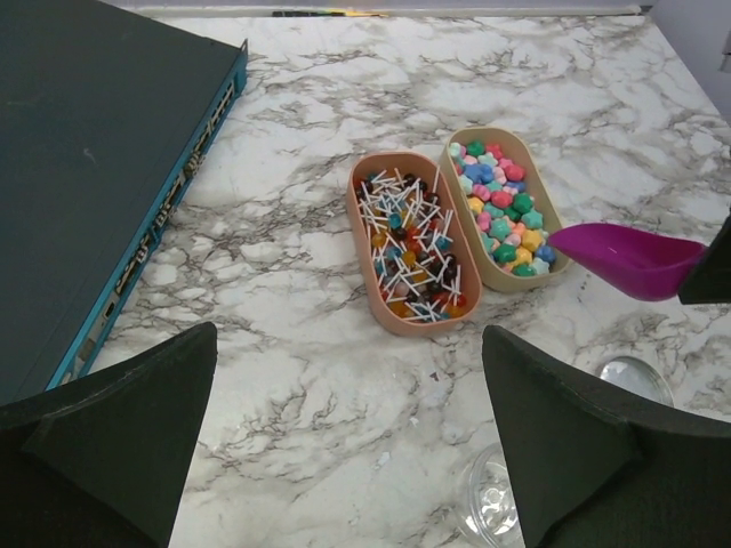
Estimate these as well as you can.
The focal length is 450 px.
Query: Could you check which is nearer to the camera, the tan tray @ [409, 162] or the scoop?
Result: scoop
Query: The length of the scoop is what? Report lengths in mm. Leave out the unit.
Result: 106
Query: Between the tan tray @ [409, 162] and the scoop @ [648, 265], what's the distance? Report lengths in mm. Leave out the unit.
Result: 247
